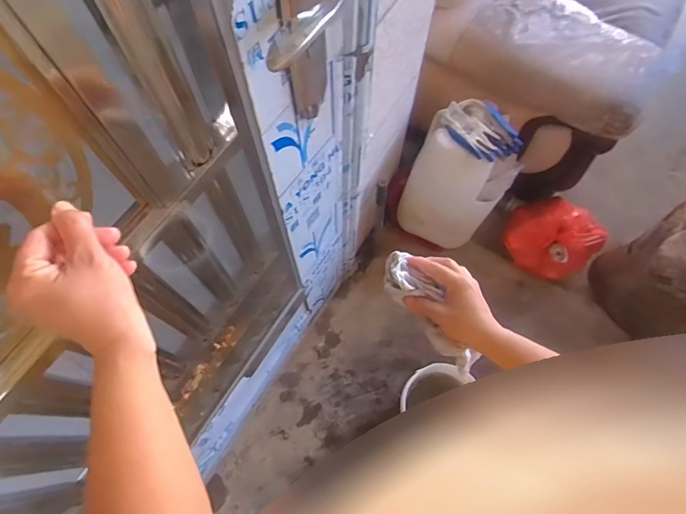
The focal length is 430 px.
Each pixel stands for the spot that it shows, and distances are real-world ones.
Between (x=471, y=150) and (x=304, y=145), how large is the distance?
2.066 ft

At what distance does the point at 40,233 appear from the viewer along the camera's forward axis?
1.005 ft

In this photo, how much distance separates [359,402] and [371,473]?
0.632 feet

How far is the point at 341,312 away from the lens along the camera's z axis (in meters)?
1.40

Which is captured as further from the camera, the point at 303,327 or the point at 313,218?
the point at 303,327

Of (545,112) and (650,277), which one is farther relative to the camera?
(545,112)

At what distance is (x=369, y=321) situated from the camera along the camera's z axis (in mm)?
1405

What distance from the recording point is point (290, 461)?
1241 millimetres

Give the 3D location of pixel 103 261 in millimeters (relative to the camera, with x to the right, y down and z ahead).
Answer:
(-172, 3, 310)

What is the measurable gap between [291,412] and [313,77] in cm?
101.8

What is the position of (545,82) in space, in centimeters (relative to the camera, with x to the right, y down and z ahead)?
(58.2, -50.1, 123.9)

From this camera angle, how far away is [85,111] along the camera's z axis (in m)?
0.32

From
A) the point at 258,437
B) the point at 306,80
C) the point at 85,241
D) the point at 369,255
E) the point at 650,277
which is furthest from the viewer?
the point at 369,255

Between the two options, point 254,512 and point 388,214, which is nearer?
point 254,512

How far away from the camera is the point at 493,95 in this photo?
143.7 cm

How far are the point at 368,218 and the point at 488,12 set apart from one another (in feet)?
2.23

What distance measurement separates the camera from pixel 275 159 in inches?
23.07

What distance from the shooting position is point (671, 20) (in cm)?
144.0

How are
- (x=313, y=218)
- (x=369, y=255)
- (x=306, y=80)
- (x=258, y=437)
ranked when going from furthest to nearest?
(x=369, y=255)
(x=258, y=437)
(x=313, y=218)
(x=306, y=80)

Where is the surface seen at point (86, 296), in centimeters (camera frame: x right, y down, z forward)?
(-17.4, 2.7, 29.3)

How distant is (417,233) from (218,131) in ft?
3.50

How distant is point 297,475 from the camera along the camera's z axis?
122.4 cm

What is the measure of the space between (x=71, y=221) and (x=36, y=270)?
0.132 ft
